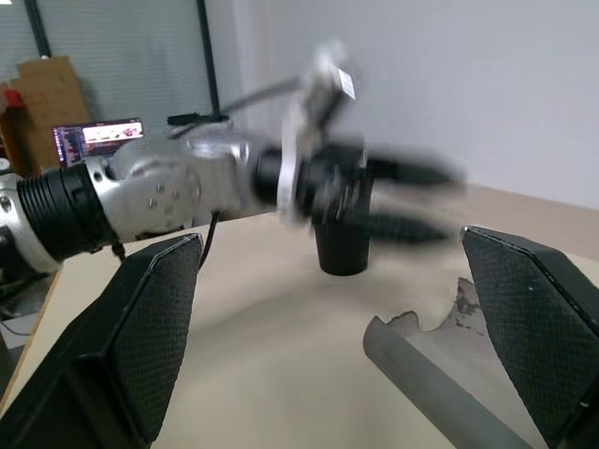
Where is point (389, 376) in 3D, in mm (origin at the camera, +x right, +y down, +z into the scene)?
(69, 114, 271)

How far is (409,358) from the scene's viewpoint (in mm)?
250

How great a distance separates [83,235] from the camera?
228mm

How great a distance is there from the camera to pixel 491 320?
87 millimetres

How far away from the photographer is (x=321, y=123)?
0.241m

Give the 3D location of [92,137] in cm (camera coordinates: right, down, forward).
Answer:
(-81.5, -33.9, 147.0)

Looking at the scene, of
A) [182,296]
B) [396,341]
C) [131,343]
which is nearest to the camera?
[131,343]

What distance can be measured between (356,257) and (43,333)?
1.114 ft

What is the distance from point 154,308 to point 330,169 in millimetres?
185

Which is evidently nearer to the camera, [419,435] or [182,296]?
[182,296]

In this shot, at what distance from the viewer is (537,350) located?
2.77 inches

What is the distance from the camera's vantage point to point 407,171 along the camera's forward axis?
0.267 m

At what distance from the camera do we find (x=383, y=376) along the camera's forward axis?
0.277 m

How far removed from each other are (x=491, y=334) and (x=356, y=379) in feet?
0.687

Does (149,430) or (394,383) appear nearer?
(149,430)

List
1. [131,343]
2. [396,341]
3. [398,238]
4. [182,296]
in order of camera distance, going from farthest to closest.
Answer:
[396,341] → [398,238] → [182,296] → [131,343]

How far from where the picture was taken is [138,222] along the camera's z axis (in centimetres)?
24.2

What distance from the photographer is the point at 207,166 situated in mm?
247

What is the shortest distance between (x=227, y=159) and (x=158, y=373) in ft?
0.640

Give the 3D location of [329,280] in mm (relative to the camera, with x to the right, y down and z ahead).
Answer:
(39, 67, 428)

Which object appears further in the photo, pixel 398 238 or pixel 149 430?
pixel 398 238
